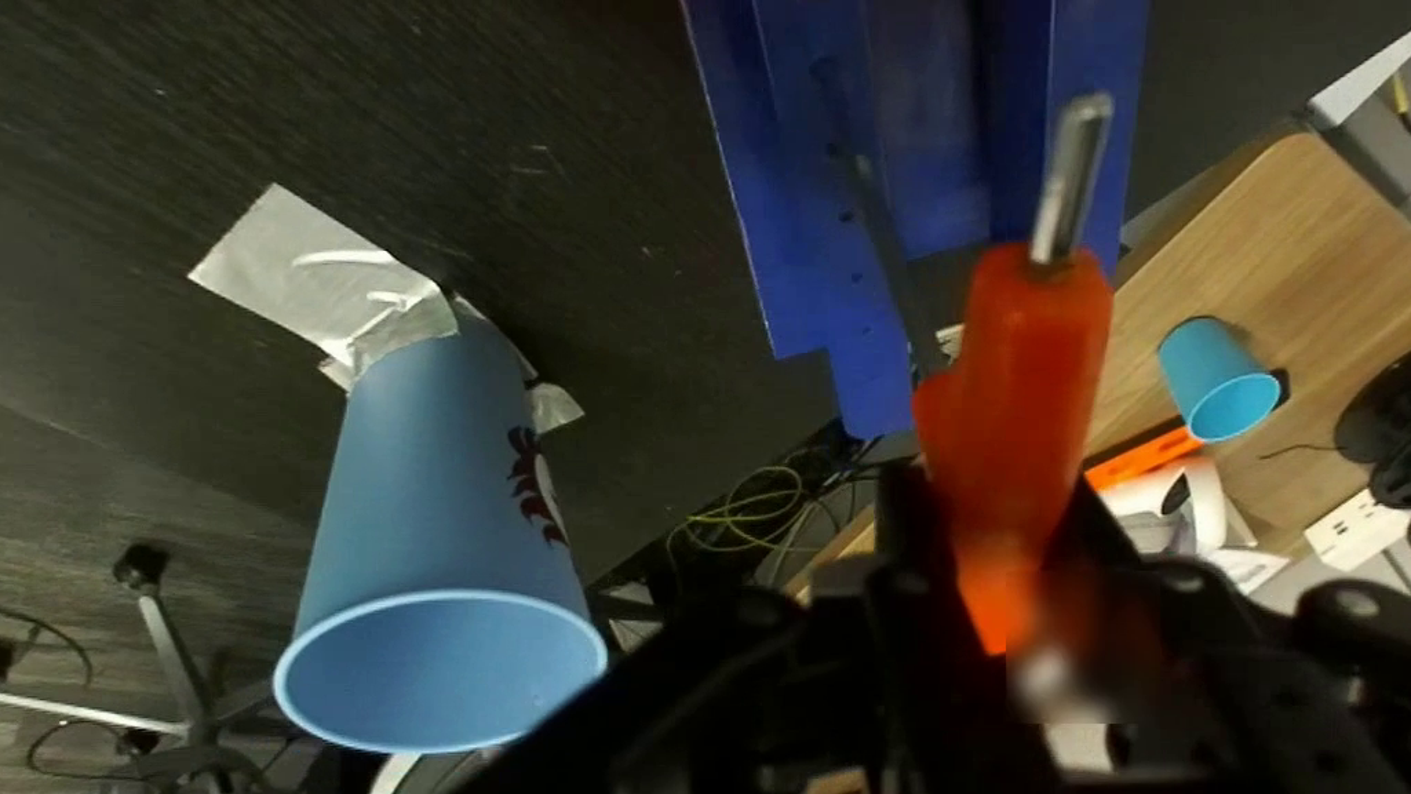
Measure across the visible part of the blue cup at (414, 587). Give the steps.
Physical span ≈ 12.7 cm
Edge pixels: (354, 385), (463, 749)
Apparent span = √((463 - 354)² + (749 - 385)²) = 380 px
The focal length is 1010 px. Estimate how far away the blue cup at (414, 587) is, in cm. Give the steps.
Distance from the camera = focal length · physical span / apparent span = 1010 · 12.7 / 380 = 33.8 cm
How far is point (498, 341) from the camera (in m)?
0.370
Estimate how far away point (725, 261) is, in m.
0.376
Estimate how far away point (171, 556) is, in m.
1.767
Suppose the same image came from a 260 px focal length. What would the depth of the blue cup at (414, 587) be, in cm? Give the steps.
Distance from the camera = focal length · physical span / apparent span = 260 · 12.7 / 380 = 8.7 cm
